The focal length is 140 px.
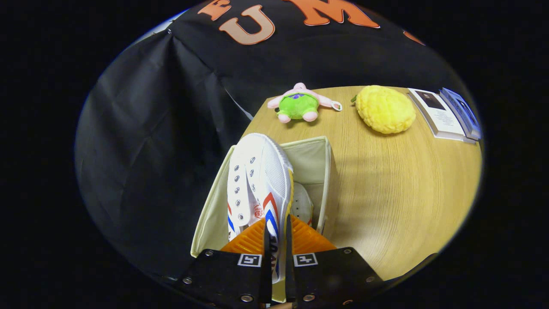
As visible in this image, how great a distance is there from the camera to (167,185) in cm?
60.2

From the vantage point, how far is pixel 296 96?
415 millimetres

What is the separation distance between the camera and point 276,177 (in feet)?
0.445

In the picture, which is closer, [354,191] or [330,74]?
[354,191]

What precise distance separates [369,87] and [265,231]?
47.7cm

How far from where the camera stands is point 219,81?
32.03 inches

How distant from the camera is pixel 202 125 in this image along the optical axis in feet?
2.706

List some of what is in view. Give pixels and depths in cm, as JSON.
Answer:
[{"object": "plush toy", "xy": [297, 103], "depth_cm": 41.5}, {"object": "white shoe", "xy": [261, 180], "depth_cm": 13.8}, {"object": "wooden table", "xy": [394, 193], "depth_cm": 22.3}, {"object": "yellow knitted ball", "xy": [384, 109], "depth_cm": 24.4}, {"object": "open cream storage box", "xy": [319, 148], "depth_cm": 20.1}]

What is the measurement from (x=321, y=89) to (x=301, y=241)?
698mm

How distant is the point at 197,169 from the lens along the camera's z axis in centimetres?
79.0

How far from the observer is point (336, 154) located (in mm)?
358

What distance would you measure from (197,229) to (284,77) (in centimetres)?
88.3

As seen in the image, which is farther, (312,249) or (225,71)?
(225,71)

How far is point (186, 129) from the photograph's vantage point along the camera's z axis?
723 millimetres

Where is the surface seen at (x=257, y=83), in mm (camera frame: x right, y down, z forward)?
(-143, -583, 802)

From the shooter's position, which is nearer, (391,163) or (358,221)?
(358,221)

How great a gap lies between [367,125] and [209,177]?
936 mm

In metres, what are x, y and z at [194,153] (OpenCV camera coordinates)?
(-0.535, -0.047, 0.778)
